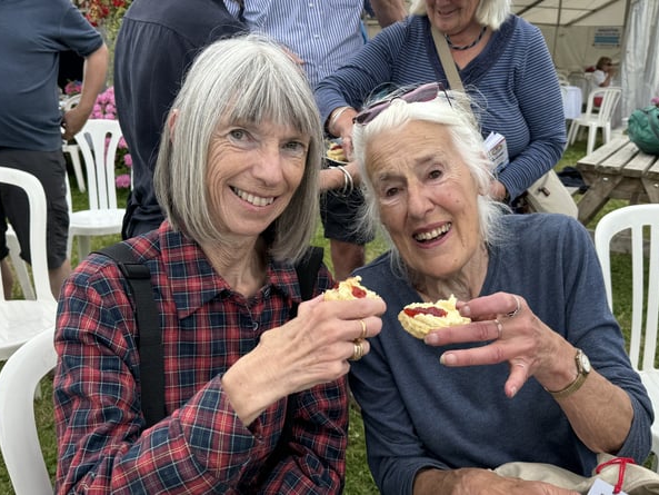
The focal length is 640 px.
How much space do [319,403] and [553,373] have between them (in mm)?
596

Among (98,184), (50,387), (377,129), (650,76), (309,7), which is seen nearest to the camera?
(377,129)

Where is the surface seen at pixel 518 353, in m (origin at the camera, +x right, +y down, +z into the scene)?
(0.40, 0.22, 1.33)

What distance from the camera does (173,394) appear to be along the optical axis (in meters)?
1.51

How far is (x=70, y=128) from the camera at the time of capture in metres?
4.39

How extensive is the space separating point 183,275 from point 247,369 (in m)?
0.42

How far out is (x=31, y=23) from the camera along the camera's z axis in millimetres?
3718

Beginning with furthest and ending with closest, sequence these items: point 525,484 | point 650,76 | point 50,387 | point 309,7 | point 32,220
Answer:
point 650,76
point 50,387
point 32,220
point 309,7
point 525,484

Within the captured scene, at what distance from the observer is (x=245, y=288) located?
1.68 metres

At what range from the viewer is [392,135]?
1.73 m

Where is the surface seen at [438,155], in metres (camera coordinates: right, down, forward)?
(0.30, -0.25, 1.72)

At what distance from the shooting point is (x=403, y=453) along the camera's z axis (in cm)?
167

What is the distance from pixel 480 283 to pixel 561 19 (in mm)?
17185

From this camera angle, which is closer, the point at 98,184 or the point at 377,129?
the point at 377,129

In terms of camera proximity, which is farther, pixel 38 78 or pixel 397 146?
pixel 38 78

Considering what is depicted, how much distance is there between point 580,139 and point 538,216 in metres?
12.5

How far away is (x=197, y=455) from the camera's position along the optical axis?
3.89 ft

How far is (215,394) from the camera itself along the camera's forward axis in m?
1.20

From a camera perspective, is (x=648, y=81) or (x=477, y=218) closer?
(x=477, y=218)

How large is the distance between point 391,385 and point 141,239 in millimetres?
759

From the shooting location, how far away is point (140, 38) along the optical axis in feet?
6.71

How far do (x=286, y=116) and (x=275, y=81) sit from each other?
83 mm

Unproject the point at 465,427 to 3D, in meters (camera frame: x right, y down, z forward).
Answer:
(0.36, 0.47, 1.67)
